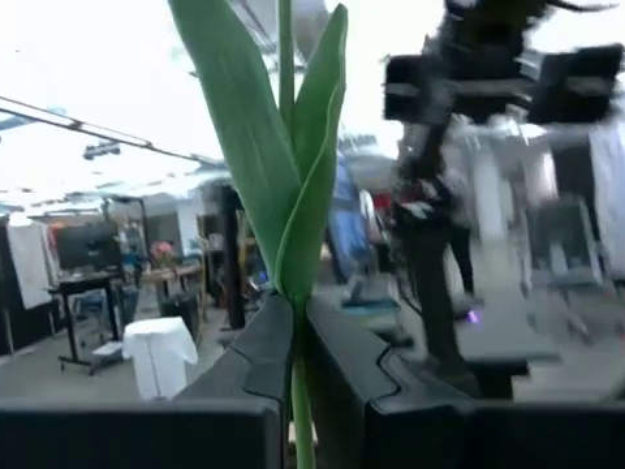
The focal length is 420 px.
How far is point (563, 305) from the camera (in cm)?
387.2
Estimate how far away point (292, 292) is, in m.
0.102
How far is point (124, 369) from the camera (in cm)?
404.0
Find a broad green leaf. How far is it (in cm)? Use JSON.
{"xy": [253, 137], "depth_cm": 10.3}
